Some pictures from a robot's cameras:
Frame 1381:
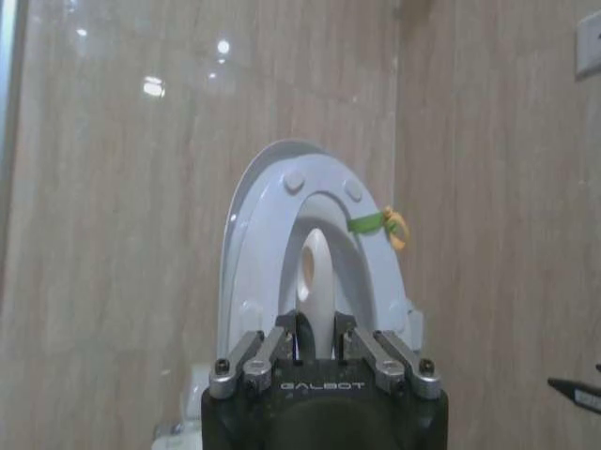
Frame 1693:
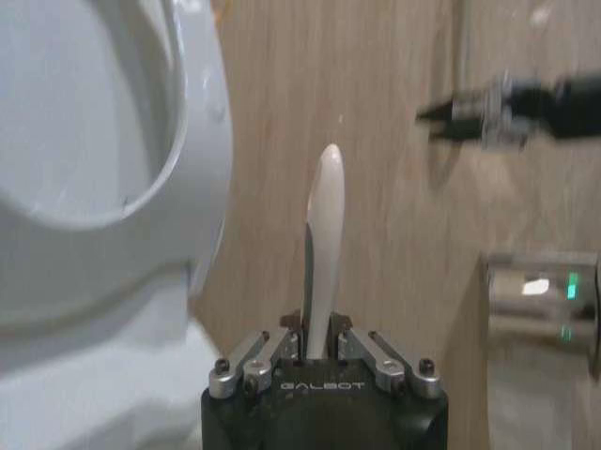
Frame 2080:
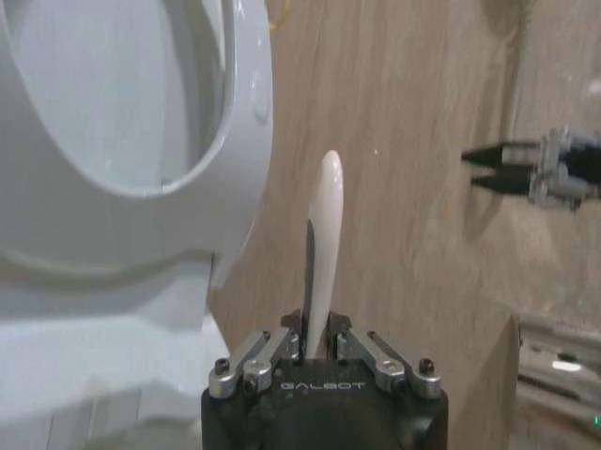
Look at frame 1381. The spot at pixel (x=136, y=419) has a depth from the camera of sixty-eight centimetres.
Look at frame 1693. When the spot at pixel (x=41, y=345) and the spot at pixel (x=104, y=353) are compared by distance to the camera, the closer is the spot at pixel (x=41, y=345).
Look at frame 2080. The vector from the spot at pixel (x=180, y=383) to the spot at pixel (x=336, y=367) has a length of thirty centimetres.
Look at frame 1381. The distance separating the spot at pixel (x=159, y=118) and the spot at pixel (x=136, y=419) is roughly fifty-three centimetres.
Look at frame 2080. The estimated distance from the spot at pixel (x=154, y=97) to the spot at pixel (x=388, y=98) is forty-nine centimetres.
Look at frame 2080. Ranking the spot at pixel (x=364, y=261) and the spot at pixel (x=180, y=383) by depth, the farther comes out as the spot at pixel (x=364, y=261).
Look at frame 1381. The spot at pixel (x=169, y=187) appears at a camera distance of seventy-four centimetres.
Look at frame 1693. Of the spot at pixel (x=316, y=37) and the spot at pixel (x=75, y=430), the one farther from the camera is the spot at pixel (x=316, y=37).
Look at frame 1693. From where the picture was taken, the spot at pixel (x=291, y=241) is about seventy-one centimetres away.
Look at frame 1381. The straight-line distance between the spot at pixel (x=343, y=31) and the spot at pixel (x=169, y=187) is sixty-seven centimetres.
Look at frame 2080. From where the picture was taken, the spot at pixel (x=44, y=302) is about twenty-eight centimetres away.
